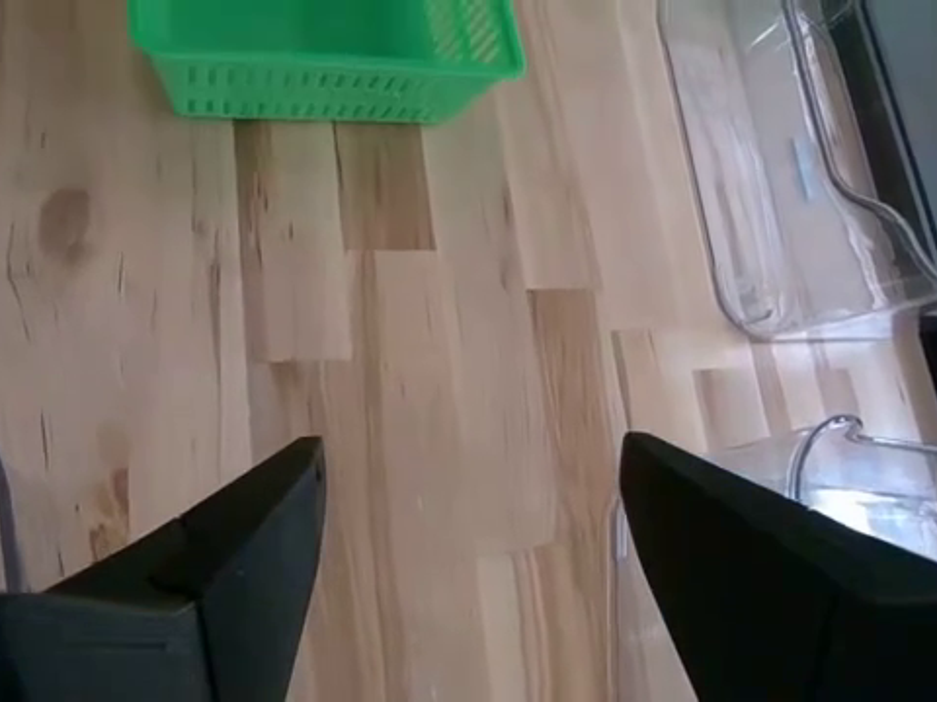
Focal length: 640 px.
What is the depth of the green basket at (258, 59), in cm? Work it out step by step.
True size ≈ 14.5 cm
Opposite edges: (153, 61), (522, 61)
Apparent size = 522 − 153 = 369 px
Distance from the camera = focal length × true size / apparent size = 640 × 14.5 / 369 = 25.1 cm
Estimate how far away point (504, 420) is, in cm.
28.6
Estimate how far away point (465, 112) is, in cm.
32.1
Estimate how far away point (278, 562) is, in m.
0.08
